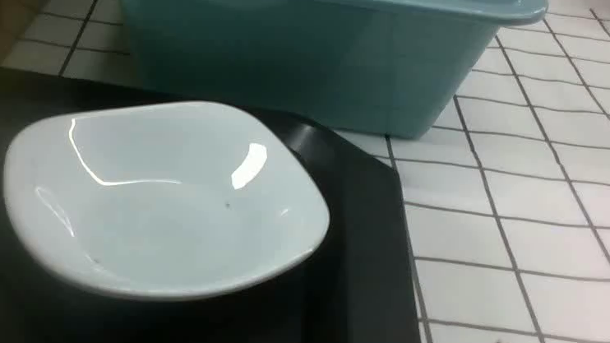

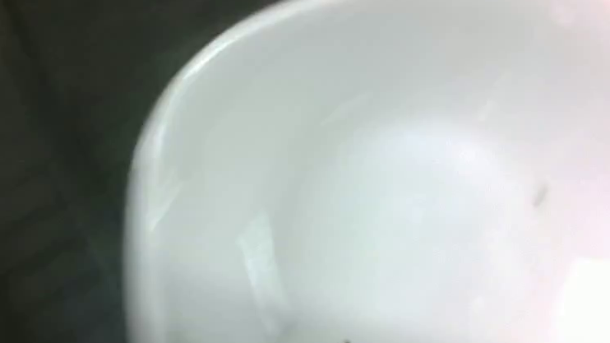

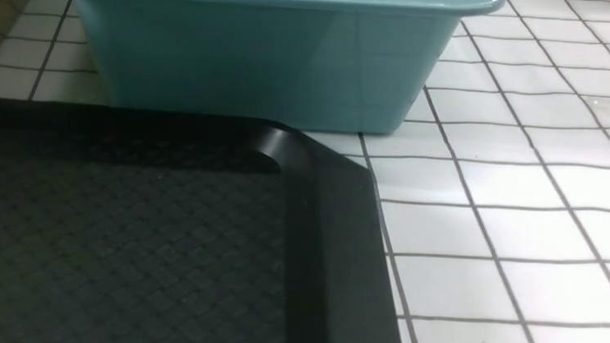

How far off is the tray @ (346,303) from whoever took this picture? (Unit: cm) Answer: 28.2
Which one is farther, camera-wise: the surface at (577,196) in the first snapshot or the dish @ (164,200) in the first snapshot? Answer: surface at (577,196) in the first snapshot
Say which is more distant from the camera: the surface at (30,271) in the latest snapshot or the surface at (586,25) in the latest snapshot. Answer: surface at (586,25) in the latest snapshot
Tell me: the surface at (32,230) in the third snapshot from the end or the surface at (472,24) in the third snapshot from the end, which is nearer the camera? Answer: surface at (32,230) in the third snapshot from the end
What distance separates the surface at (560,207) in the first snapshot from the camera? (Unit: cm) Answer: 38.9
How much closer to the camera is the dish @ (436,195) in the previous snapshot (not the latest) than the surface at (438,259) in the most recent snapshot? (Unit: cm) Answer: 14.3
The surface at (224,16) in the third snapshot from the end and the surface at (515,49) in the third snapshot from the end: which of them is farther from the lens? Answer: surface at (515,49) in the third snapshot from the end
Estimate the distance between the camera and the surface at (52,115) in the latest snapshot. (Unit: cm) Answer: 38.6
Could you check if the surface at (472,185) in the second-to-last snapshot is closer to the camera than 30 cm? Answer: Yes
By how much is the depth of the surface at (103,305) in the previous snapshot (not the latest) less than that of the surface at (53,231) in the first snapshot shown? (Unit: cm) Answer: 9.2
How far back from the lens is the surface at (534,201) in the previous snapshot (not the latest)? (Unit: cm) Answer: 19.6
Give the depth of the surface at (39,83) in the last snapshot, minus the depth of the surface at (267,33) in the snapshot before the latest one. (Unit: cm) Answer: 25.8
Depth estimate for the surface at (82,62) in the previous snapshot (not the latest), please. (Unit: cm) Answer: 20.2
